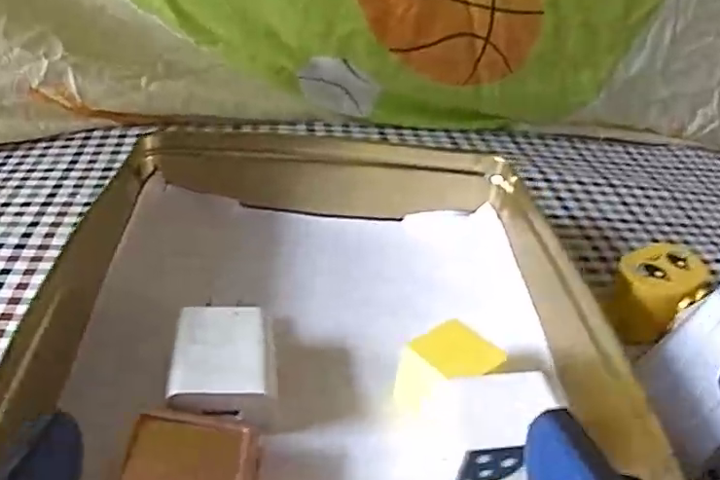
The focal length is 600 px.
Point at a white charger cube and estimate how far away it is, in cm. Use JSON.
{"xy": [223, 352], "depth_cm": 20.5}
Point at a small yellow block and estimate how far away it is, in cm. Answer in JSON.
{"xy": [445, 352], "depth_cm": 20.5}
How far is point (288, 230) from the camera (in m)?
0.313
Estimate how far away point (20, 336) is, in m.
0.174
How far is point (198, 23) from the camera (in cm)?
38.3
